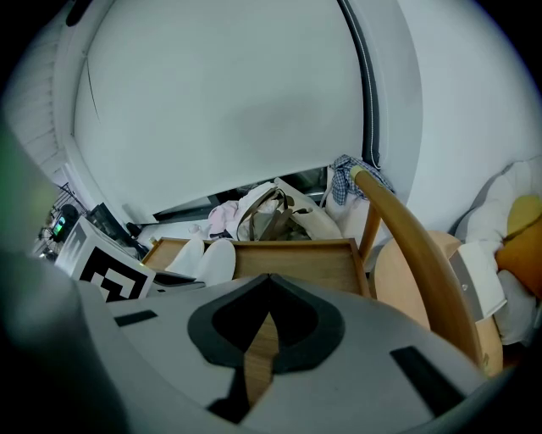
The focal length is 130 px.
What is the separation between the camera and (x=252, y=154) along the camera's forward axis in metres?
0.565

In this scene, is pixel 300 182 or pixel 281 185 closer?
pixel 281 185

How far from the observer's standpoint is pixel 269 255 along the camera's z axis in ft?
0.838

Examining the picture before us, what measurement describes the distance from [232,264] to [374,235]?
254mm

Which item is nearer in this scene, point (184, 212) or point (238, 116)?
point (238, 116)

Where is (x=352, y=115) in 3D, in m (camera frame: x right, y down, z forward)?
(0.332, -0.409, 0.401)

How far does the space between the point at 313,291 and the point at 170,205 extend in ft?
3.660

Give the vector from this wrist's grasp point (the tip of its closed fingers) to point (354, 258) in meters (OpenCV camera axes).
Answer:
(0.146, 0.024, 0.082)

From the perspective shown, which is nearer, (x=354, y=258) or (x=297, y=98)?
(x=354, y=258)

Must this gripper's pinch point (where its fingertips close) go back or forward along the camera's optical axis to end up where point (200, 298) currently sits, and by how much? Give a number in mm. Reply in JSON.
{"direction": "back", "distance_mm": 44}

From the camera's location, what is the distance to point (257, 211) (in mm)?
538

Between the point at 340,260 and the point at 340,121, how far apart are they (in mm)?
545

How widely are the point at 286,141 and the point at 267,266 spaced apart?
50.8cm

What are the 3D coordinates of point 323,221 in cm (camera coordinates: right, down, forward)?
(16.1, 2.5, 39.3)

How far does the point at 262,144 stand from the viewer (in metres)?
0.530

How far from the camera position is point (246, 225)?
577 mm

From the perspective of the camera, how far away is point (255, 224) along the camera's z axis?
0.543 m

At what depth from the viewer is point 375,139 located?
39.3 centimetres

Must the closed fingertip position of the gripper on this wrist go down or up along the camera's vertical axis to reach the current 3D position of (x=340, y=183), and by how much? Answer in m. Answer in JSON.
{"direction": "up", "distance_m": 0.171}

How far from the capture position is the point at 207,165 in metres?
0.610

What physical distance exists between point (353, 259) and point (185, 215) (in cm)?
131.0

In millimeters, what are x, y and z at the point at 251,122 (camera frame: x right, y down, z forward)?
(-92, -384, 465)

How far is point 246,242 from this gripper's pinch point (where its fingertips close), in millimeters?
188

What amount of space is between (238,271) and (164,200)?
0.959m

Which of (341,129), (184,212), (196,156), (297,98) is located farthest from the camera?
(184,212)

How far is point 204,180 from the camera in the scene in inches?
26.39

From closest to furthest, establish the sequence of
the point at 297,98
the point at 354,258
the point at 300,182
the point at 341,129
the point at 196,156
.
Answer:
the point at 354,258, the point at 297,98, the point at 341,129, the point at 196,156, the point at 300,182
